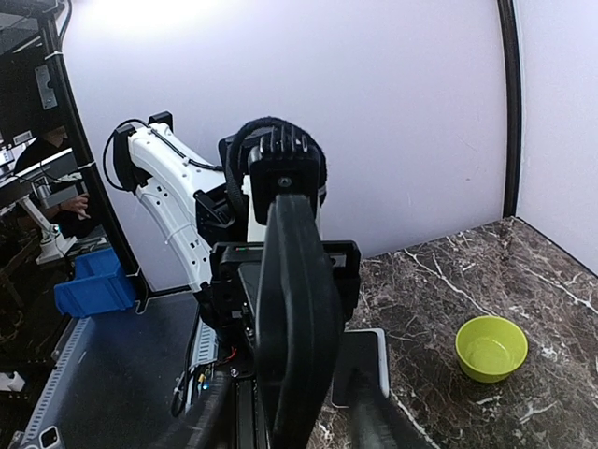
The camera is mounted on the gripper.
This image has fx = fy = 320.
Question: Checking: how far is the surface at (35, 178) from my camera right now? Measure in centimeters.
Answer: 63.8 centimeters

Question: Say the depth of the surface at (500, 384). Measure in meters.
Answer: 0.361 meters

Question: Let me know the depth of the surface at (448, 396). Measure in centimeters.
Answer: 37.7 centimeters

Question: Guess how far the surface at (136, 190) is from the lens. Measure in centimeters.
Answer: 47.1 centimeters

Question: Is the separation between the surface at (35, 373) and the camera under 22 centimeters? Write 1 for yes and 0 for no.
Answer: 0

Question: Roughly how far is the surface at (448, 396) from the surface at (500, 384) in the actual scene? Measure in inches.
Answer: 3.3 inches

